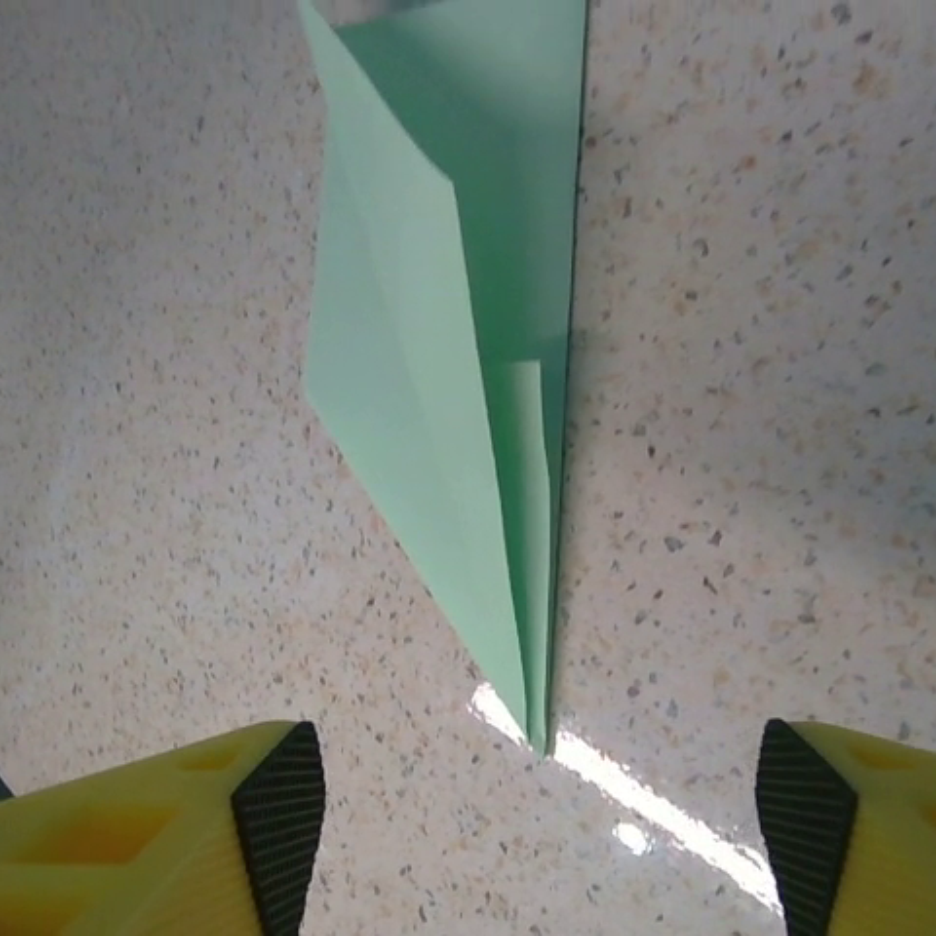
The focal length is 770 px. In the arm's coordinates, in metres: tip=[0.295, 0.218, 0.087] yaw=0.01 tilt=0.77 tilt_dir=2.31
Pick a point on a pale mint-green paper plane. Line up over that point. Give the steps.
Pale mint-green paper plane: at (455, 96)
Where the gripper would land: (745, 667)
Offset right in the picture ≈ -0.074 m
Offset up in the picture ≈ 0.148 m
Picture right, in the arm's axes = (cos(yaw), sin(yaw)) = (cos(0.01), sin(0.01)) = (1.000, 0.010)
Picture up, in the arm's axes = (-sin(yaw), cos(yaw)) = (-0.010, 1.000)
Move = offset right * picture right + offset up * picture up = -0.074 * (1.000, 0.010) + 0.148 * (-0.010, 1.000) = (-0.075, 0.147) m
Goal = tip + move = (0.295, 0.218) + (-0.075, 0.147) = (0.220, 0.365) m
Distance to move = sqrt((-0.075)^2 + 0.147^2) = 0.165 m
Lined up to begin with (within 0.02 m)? 0.165 >= 0.02, so no
